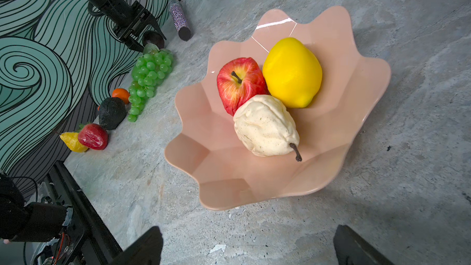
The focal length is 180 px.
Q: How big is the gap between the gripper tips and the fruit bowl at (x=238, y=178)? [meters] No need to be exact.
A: 0.10 m.
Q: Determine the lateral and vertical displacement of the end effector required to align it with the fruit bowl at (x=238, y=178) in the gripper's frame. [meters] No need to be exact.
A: In the gripper's frame, pointing the fingers straight at the fruit bowl at (x=238, y=178) calls for a shift of 0.01 m to the left and 0.04 m down.
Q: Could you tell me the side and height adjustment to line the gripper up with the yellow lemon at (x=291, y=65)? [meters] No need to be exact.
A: 0.05 m to the right and 0.07 m up should do it.
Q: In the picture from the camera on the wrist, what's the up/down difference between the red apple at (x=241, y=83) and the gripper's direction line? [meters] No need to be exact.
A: Moving 0.05 m up aligns it.
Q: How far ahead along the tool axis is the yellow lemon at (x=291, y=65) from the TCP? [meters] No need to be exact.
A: 0.14 m forward.
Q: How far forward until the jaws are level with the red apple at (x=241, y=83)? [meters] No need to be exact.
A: 0.15 m or so.
